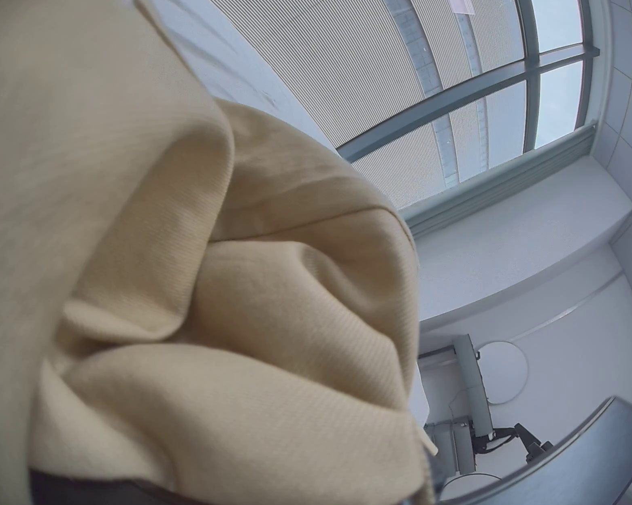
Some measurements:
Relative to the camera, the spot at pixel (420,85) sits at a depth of 97.3 centimeters.
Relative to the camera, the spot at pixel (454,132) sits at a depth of 113.3 centimeters.
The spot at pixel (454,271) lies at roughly 159.9 centimeters from the camera.
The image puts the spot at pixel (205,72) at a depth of 29.4 centimeters.
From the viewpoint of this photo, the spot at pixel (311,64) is 85.5 centimeters away.
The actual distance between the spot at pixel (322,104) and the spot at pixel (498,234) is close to 178.0 centimeters.
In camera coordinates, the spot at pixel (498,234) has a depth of 146.1 centimeters.
